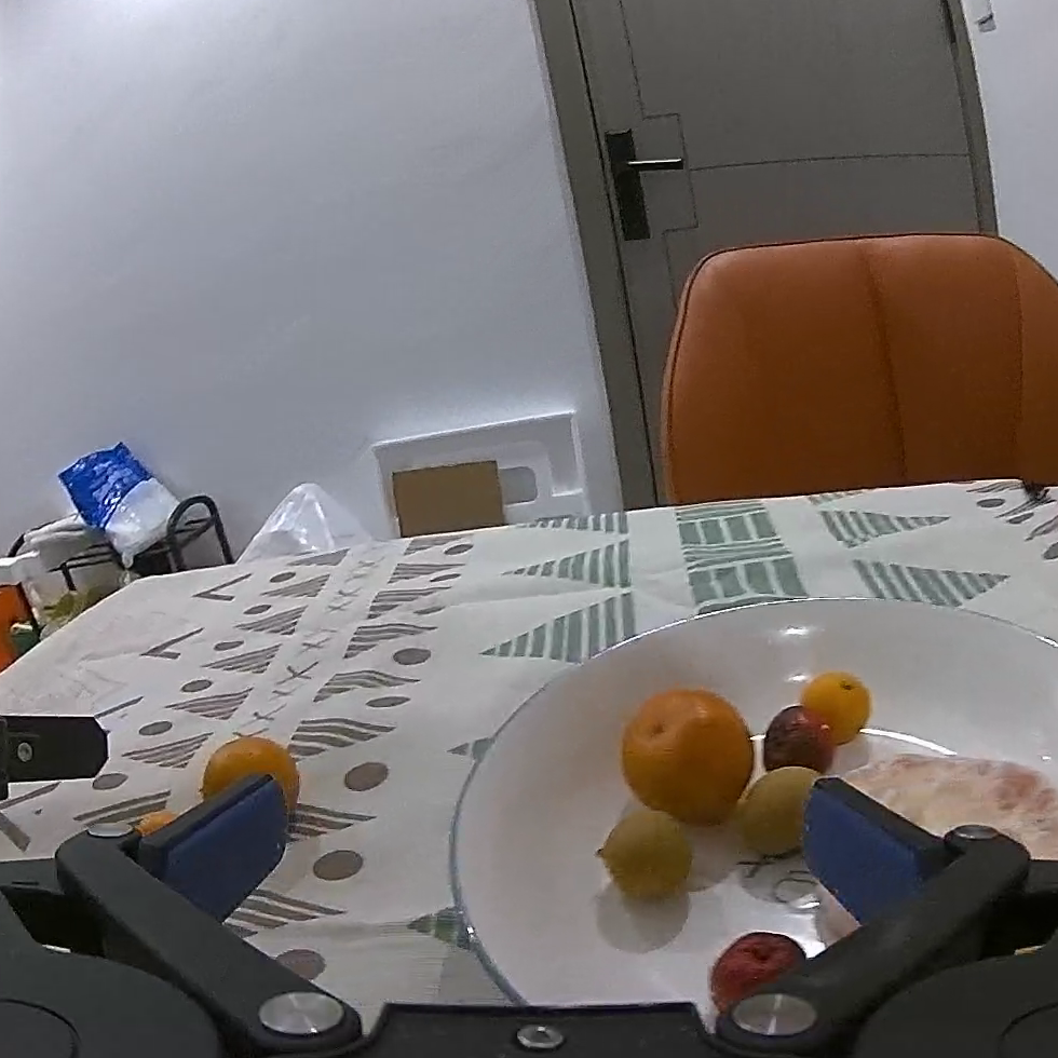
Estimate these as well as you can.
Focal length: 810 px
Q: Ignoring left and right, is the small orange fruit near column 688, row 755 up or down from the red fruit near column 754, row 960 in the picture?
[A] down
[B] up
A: [B]
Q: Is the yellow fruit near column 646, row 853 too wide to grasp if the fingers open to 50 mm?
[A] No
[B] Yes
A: [A]
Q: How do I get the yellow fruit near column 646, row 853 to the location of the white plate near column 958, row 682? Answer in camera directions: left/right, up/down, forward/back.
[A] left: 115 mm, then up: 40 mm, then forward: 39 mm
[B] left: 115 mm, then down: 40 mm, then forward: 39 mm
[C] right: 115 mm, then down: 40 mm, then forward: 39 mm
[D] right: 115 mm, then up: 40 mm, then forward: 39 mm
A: [D]
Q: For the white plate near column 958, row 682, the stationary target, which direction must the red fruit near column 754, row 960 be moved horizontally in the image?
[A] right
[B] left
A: [A]
